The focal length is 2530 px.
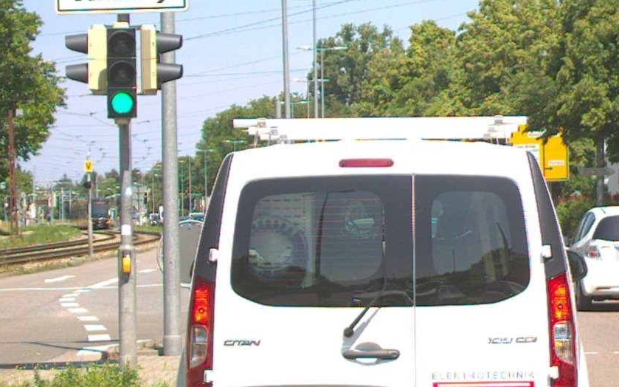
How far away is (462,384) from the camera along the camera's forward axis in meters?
10.2

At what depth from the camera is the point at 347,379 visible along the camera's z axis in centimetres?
1021

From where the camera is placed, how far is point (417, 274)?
1011 centimetres

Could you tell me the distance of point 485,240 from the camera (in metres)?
10.3

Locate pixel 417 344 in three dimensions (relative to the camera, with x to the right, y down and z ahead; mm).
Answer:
(434, 604, 10193)

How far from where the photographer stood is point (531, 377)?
401 inches

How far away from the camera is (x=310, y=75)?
187 feet

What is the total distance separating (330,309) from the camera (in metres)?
10.2

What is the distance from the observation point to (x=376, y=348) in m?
10.2

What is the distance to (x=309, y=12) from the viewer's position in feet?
188
